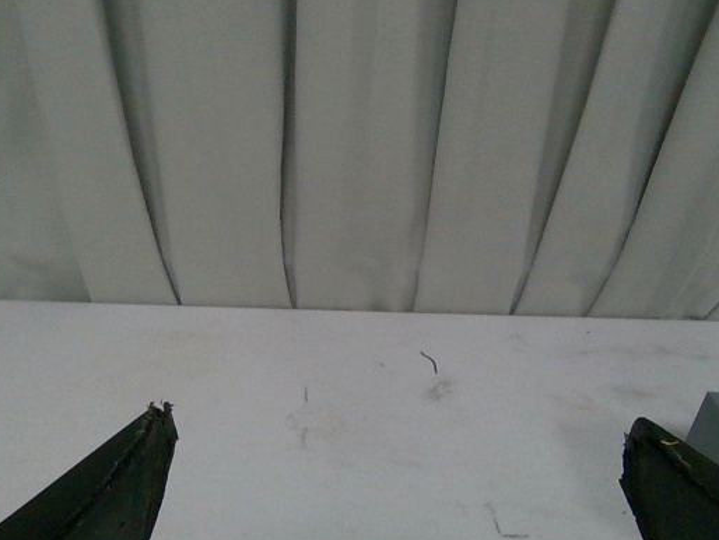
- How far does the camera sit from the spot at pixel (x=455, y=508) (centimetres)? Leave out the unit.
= 39.7
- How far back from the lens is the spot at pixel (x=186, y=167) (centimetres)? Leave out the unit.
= 50.5
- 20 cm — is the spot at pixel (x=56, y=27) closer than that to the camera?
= nope
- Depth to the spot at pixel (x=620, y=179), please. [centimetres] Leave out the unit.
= 52.6
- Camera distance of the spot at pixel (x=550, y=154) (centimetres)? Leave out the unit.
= 51.8
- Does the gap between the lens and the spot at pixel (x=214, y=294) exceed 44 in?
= nope
